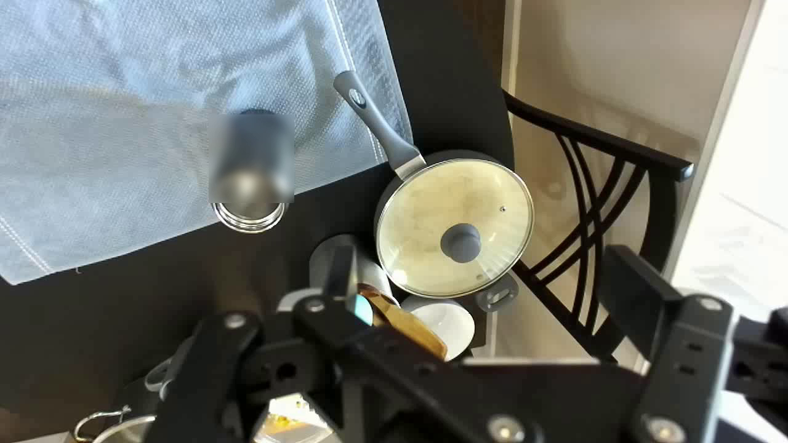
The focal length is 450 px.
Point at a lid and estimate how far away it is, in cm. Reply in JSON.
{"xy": [455, 223], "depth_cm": 73.9}
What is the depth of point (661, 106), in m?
0.853
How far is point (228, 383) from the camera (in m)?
0.090
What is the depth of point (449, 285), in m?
0.796
